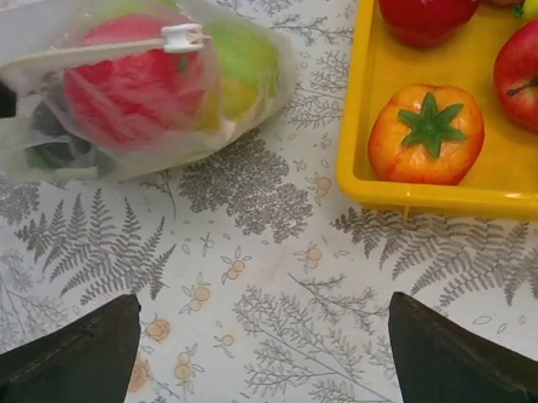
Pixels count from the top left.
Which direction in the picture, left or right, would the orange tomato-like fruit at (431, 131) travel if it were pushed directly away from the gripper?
right

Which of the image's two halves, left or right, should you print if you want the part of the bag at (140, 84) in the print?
left

